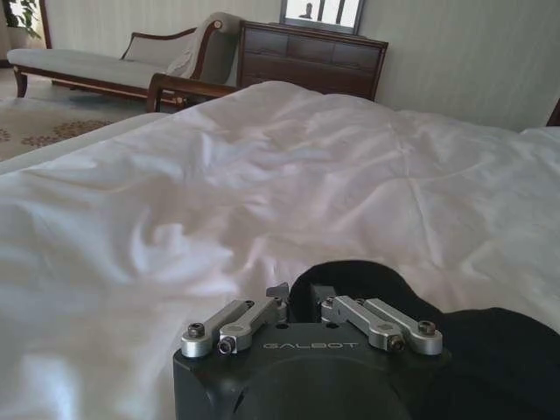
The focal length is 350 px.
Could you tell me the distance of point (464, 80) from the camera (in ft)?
9.529

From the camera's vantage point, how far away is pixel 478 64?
2.835 metres

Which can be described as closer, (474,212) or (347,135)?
(474,212)

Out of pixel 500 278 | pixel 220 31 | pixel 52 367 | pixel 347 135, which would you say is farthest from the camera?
pixel 220 31

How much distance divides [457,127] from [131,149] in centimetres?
98.9

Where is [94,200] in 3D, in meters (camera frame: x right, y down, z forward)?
(-0.176, -0.012, 0.324)

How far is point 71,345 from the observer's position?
22.0 centimetres

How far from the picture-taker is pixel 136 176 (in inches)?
15.74

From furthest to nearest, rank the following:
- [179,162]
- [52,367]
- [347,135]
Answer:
[347,135] → [179,162] → [52,367]

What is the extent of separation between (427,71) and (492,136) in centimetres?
217.6

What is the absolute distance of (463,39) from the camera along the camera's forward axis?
2.783 meters

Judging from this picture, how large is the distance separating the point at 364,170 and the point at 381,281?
34.4cm

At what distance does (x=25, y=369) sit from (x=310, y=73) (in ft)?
8.992

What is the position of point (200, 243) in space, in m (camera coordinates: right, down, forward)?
(-0.077, 0.029, 0.330)

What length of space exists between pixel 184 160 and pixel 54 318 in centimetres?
28.5

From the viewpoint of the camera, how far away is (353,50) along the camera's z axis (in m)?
2.540

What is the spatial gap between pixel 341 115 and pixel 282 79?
194.3 cm

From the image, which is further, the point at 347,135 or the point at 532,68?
the point at 532,68

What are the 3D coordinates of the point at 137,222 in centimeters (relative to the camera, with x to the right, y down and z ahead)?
(-14.1, 0.9, 34.0)

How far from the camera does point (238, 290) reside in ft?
0.857

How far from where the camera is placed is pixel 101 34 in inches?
126.99

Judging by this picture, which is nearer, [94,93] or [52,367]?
[52,367]

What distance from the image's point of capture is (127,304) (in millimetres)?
266
